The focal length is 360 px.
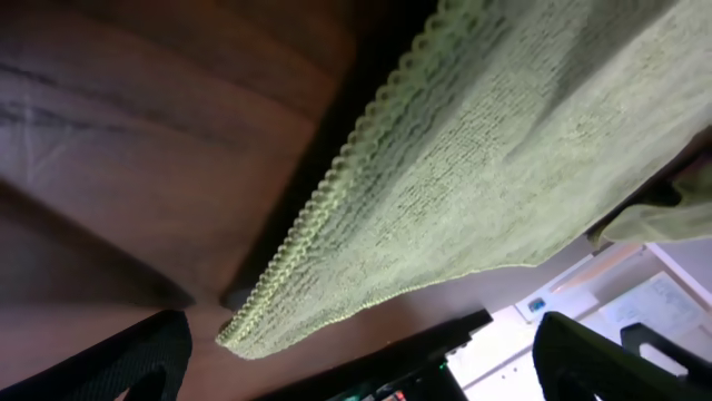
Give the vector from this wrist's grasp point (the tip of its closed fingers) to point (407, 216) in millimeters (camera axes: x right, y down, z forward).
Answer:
(16, -29, 16)

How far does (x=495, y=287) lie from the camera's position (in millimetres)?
407

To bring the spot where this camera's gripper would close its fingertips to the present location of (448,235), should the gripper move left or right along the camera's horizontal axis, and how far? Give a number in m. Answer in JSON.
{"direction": "right", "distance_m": 0.038}

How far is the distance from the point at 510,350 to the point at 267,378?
320.8 centimetres

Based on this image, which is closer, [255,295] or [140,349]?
[140,349]

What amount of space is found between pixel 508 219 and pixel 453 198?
0.070 metres

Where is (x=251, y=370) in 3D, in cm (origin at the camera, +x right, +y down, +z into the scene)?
(-5.6, 8.8, 18.7)

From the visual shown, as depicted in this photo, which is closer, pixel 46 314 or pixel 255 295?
pixel 46 314

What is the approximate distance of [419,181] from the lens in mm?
98

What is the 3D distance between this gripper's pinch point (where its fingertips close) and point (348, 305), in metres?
0.046

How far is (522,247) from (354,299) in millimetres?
153

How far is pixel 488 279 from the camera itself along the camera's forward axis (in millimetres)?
335

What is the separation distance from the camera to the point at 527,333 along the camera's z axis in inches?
114.18

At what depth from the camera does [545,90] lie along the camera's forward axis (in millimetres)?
95

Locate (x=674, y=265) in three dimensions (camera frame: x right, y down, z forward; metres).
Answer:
(2.302, 0.469, 2.604)

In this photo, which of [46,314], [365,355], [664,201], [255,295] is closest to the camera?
[46,314]

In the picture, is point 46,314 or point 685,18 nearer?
point 46,314

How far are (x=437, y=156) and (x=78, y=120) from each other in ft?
0.242

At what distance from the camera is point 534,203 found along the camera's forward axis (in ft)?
0.578

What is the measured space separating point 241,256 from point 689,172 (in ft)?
1.536

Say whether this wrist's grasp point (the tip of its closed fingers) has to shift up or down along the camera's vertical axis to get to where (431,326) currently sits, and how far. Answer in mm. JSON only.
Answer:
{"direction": "down", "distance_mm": 107}

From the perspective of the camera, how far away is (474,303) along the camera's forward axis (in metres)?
0.428

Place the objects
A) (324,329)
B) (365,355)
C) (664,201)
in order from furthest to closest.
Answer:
1. (664,201)
2. (365,355)
3. (324,329)

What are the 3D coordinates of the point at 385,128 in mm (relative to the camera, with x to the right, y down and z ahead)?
(5, -14, 67)

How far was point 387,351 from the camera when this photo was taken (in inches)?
14.03

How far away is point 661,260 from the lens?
8.658 ft

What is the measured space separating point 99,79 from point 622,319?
346.5 cm
